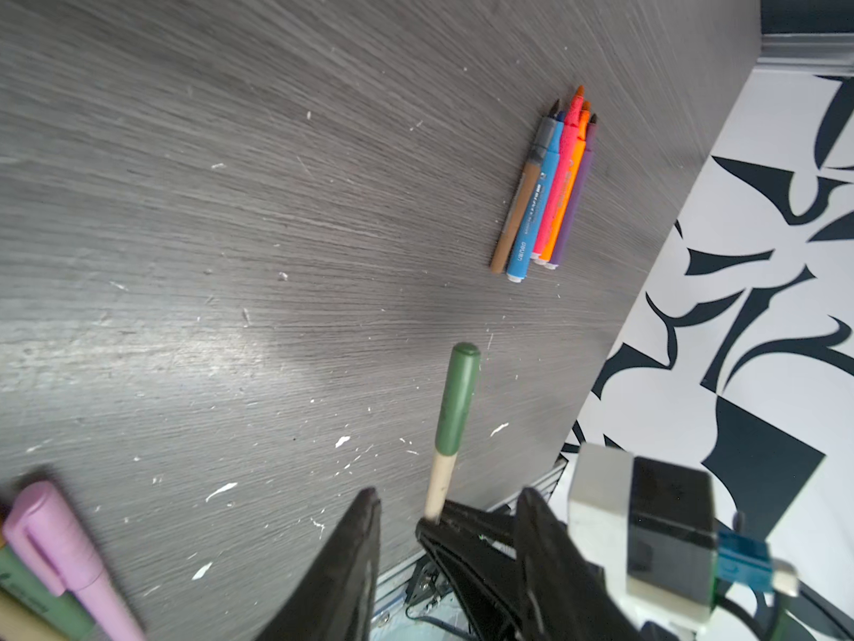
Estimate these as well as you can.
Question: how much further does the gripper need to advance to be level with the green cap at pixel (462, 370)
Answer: The green cap at pixel (462, 370): 62 millimeters.

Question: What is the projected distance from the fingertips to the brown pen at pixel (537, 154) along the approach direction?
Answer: About 216 millimeters, forward only.

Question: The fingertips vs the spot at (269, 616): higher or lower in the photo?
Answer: In the photo, the fingertips appear higher than the spot at (269, 616).

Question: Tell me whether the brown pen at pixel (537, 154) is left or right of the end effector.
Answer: The brown pen at pixel (537, 154)? right.

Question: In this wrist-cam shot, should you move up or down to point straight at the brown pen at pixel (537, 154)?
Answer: Camera frame says up.

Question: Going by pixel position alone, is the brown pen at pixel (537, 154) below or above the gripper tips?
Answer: In the shot, the brown pen at pixel (537, 154) is above the gripper tips.

